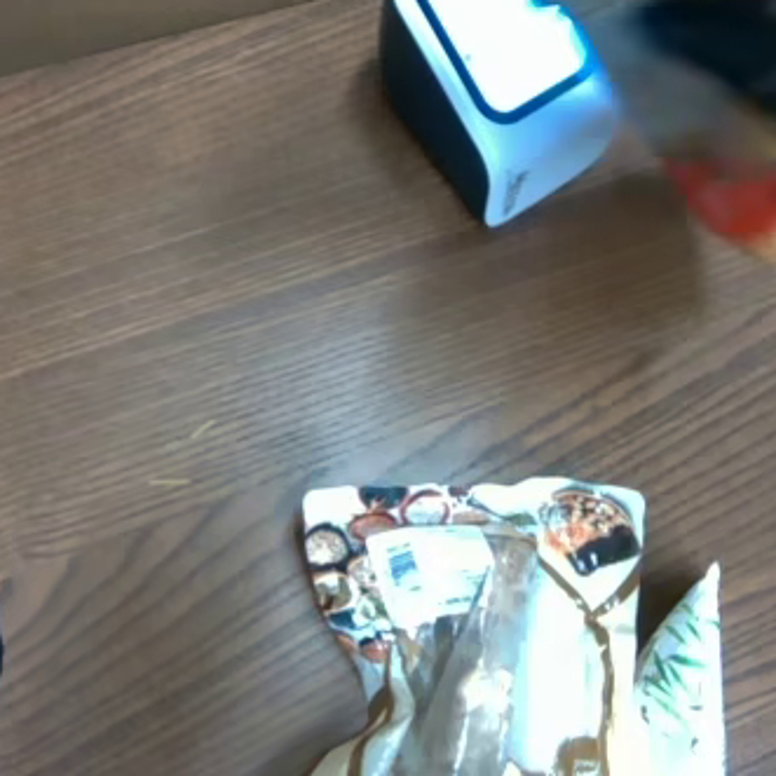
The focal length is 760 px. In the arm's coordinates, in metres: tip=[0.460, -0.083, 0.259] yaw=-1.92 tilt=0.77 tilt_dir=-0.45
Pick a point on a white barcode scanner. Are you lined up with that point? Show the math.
White barcode scanner: at (498, 92)
Going straight down, the gripper lands at: (331, 608)
Gap right in the picture ≈ 0.069 m
Gap up in the picture ≈ 0.225 m
Picture right, in the arm's axes = (cos(yaw), sin(yaw)) = (cos(-1.92), sin(-1.92)) = (-0.342, -0.940)
Picture up, in the arm's axes = (-sin(yaw), cos(yaw)) = (0.940, -0.342)
Move = gap right * picture right + gap up * picture up = 0.069 * (-0.342, -0.940) + 0.225 * (0.940, -0.342) = (0.188, -0.142) m
Goal = tip + move = (0.460, -0.083) + (0.188, -0.142) = (0.648, -0.225) m
Length of the move = sqrt(0.188^2 + (-0.142)^2) = 0.236 m
Lined up (within 0.02 m)? 0.236 >= 0.02, so no
